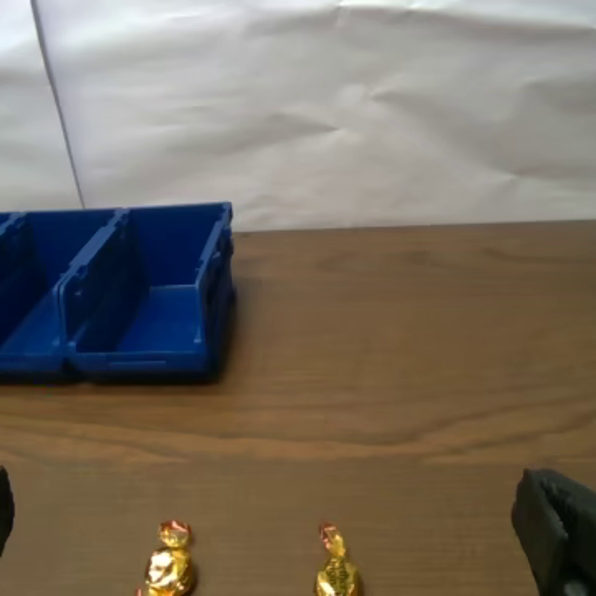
Compared with panning left, does panning the camera right carry less or more chance of the blue box at 57,292 blocking the middle of the view? Format: JSON
Answer: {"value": "less"}
Should a planner that only sees the right half of the picture be able to grasp the blue box at 57,292? Format: JSON
Answer: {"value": "no"}
